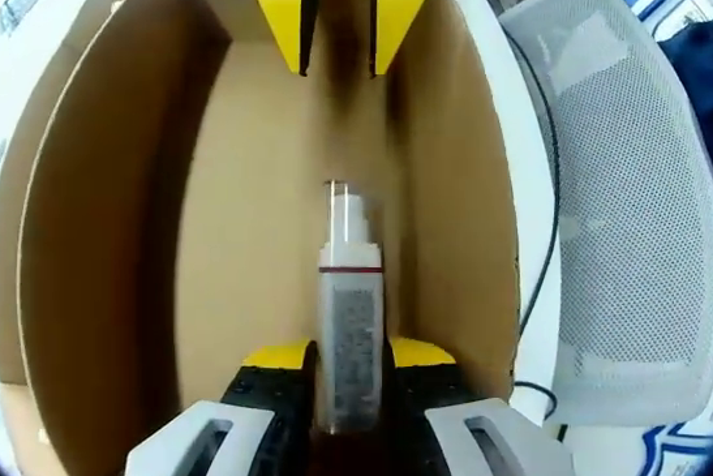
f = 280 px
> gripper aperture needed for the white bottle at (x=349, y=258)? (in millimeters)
25 mm
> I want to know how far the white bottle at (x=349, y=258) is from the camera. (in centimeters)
11.0 cm
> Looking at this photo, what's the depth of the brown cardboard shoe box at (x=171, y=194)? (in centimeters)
13.2 cm
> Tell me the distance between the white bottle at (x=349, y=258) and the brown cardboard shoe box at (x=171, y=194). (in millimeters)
108 mm
